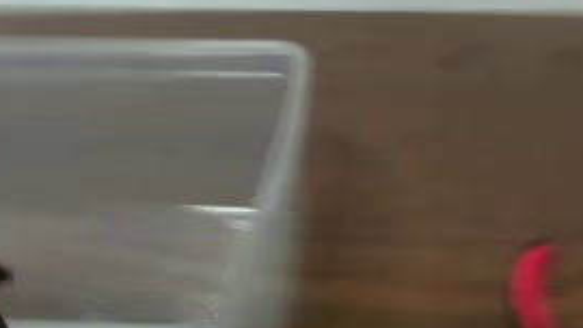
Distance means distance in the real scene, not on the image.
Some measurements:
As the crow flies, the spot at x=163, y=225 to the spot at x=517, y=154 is 21 cm.
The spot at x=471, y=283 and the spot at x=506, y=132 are 14 cm apart.
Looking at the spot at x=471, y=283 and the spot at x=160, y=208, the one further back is the spot at x=160, y=208.
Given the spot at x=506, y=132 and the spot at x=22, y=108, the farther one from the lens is the spot at x=506, y=132.
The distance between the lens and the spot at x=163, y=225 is 39 cm.
